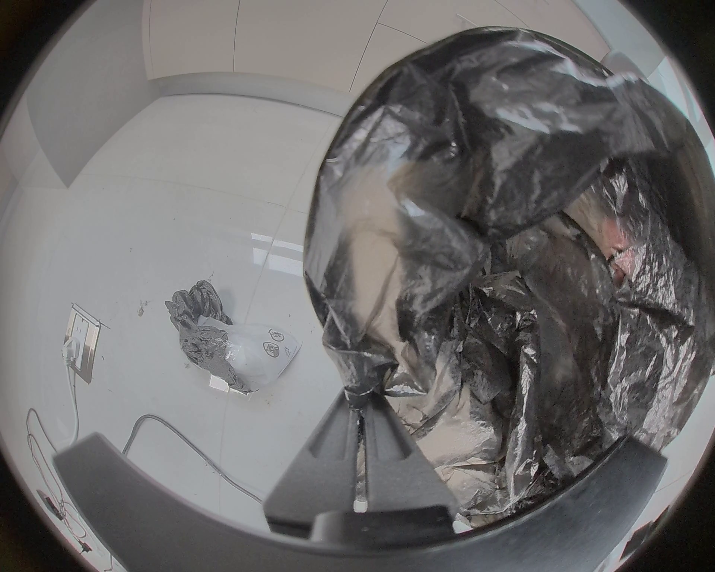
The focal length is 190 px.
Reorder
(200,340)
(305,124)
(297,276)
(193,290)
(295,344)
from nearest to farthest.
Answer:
(200,340)
(193,290)
(295,344)
(297,276)
(305,124)

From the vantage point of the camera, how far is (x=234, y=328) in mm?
212

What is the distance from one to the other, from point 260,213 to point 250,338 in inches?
9.55

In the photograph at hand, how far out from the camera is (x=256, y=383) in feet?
0.655

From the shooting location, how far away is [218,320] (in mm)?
218

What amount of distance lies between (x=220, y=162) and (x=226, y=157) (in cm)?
2.1

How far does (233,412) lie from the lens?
0.218 metres

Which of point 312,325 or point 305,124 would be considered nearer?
point 312,325

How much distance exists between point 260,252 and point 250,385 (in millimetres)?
214

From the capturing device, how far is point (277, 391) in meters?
0.250

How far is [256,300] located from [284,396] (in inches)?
6.05

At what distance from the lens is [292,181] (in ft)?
1.244

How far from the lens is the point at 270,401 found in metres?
0.242

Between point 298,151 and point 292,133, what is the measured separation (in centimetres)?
8.7

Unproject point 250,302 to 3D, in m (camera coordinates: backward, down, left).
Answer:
(-0.279, 0.026, 0.167)

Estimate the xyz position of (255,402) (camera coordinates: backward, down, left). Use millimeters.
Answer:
(-234, 168, 147)

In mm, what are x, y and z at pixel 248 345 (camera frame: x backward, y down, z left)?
(-197, 68, 123)

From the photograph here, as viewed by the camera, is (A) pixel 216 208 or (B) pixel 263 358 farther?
(A) pixel 216 208

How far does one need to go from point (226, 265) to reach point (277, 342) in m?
0.165

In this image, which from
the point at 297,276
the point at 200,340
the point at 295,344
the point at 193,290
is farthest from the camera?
the point at 297,276

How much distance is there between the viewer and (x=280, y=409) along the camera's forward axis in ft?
0.795

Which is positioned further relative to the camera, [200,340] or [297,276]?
[297,276]

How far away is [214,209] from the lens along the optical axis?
302 mm
